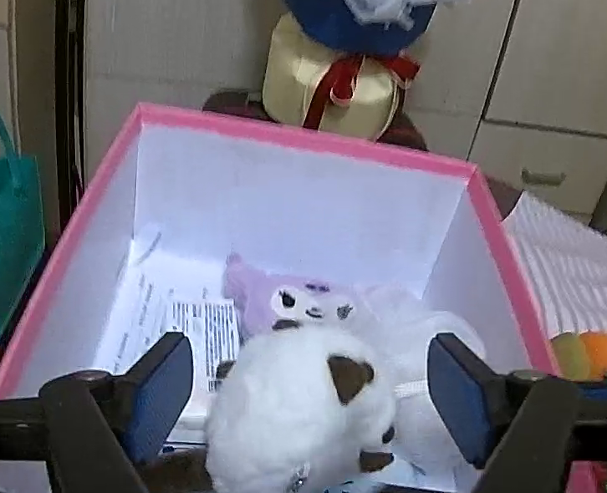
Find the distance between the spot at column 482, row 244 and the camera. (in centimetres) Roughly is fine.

33 centimetres

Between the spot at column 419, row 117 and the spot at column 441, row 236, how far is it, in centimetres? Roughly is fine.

74 centimetres

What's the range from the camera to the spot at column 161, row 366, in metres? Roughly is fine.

0.12 metres

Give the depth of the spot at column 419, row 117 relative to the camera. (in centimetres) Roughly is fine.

108 centimetres

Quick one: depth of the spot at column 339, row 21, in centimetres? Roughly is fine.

71 centimetres

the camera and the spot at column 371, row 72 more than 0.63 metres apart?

yes

